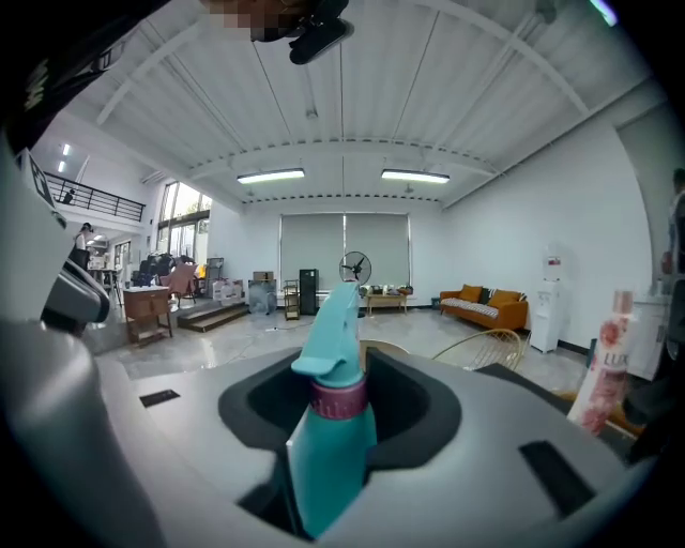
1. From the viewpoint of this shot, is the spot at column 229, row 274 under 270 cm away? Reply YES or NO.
NO
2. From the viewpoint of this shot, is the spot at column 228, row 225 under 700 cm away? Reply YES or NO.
YES
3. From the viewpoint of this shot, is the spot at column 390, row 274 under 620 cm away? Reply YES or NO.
YES
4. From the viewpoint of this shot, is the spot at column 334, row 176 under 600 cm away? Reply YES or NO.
YES
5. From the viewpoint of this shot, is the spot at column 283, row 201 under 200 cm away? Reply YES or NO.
NO
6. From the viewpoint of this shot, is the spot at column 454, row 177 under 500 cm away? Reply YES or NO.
YES
